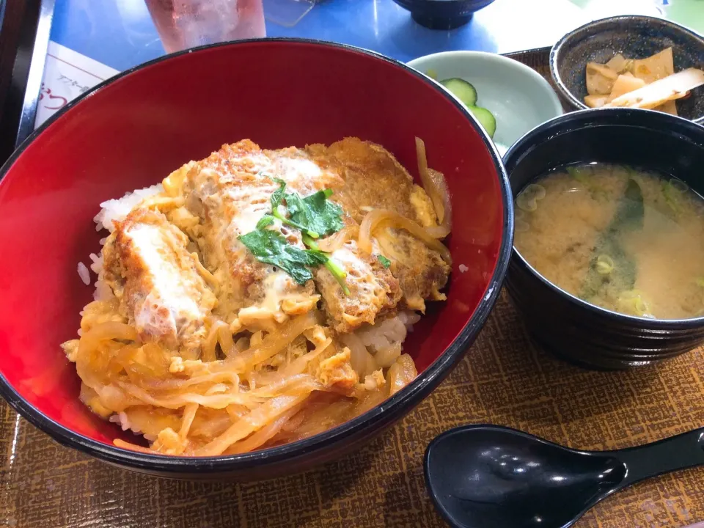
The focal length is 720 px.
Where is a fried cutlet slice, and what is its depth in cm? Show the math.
Location: (234, 217)
Opposite edges: (216, 152), (268, 320)
Size in the image = √((268 - 216)² + (320 - 152)²) = 176 px
True size ≈ 6.0 cm
Depth = focal length · true size / size in the image = 720 · 6.0 / 176 = 24.5 cm
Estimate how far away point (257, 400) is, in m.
0.227
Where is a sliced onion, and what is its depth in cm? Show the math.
Location: (435, 192)
Opposite edges: (419, 138), (448, 234)
Size in the image = √((448 - 419)² + (234 - 138)²) = 100 px
True size ≈ 3.8 cm
Depth = focal length · true size / size in the image = 720 · 3.8 / 100 = 27.4 cm
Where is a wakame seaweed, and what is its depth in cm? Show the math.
Location: (613, 246)
Opposite edges: (588, 300), (636, 182)
Size in the image = √((636 - 588)² + (300 - 182)²) = 127 px
True size ≈ 5.0 cm
Depth = focal length · true size / size in the image = 720 · 5.0 / 127 = 28.3 cm
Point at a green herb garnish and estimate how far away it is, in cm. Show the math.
Location: (309, 226)
Opposite edges: (273, 178), (346, 294)
Size in the image = √((346 - 273)² + (294 - 178)²) = 137 px
True size ≈ 4.6 cm
Depth = focal length · true size / size in the image = 720 · 4.6 / 137 = 24.2 cm
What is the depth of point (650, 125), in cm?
27.9
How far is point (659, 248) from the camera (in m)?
0.282
